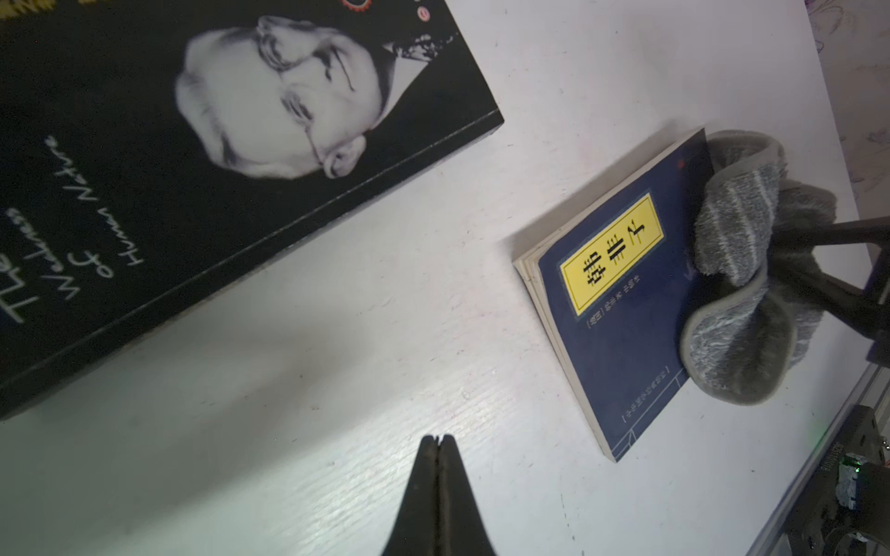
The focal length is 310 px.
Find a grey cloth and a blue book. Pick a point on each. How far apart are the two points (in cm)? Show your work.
Grey cloth: at (746, 337), depth: about 22.3 cm
Blue book: at (616, 286), depth: about 19.2 cm
Gap in the image plane: about 11.6 cm
Depth gap = 22.3 - 19.2 = 3.1 cm
Total distance = sqrt(gap in the image plane^2 + depth gap^2) = sqrt(11.6^2 + 3.1^2) = 12.0 cm
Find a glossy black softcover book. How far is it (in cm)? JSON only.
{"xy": [202, 126], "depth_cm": 10.9}
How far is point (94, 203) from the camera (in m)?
0.096
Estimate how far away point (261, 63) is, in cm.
11.7
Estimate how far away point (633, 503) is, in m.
0.196
